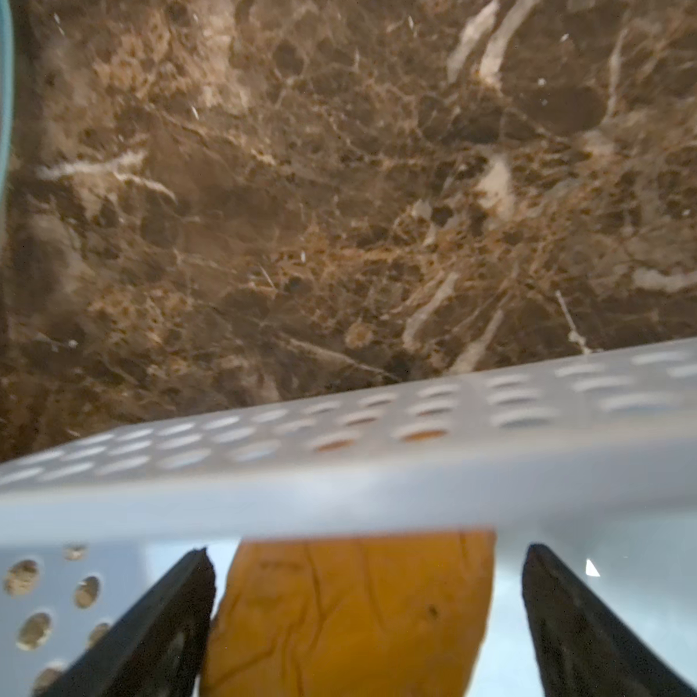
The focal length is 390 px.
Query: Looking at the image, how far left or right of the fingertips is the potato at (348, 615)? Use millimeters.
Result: left: 4
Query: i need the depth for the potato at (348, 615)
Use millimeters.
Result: 67
